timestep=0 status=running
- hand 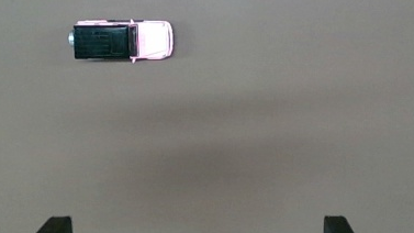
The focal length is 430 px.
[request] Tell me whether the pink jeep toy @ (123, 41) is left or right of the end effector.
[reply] Left.
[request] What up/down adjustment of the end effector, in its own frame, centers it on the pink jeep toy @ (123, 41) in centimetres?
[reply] Up 5.7 cm.
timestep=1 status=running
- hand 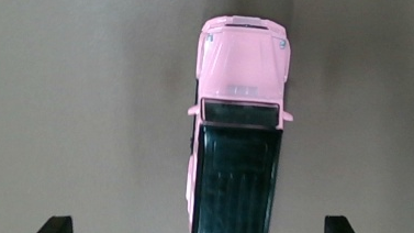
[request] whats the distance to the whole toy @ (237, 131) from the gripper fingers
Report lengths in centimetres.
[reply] 6.2 cm.
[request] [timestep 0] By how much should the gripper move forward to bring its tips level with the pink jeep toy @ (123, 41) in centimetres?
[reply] 39.9 cm.
